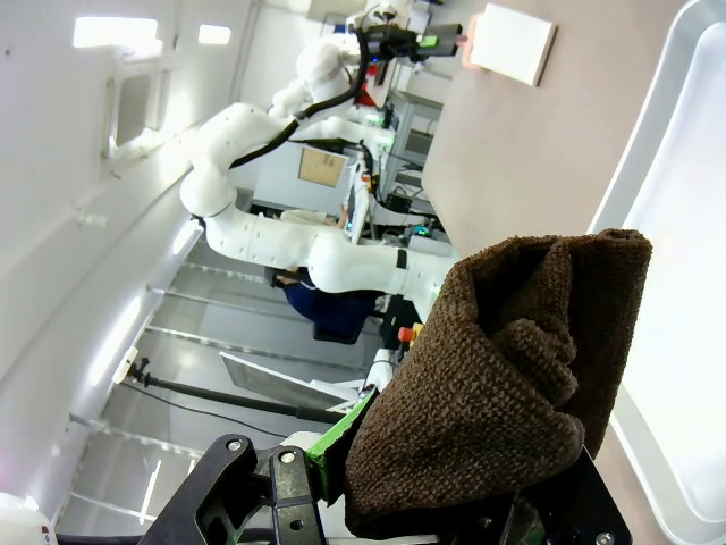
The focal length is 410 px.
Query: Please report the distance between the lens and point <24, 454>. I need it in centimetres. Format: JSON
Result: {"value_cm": 174.0}
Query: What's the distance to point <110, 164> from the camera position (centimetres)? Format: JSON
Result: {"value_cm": 241.3}
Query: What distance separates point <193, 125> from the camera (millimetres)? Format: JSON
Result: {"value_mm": 3931}
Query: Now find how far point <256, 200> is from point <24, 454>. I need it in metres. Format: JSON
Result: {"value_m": 4.711}
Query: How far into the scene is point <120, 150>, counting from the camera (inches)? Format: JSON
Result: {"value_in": 97.8}
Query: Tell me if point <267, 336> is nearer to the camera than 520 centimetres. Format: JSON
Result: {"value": true}
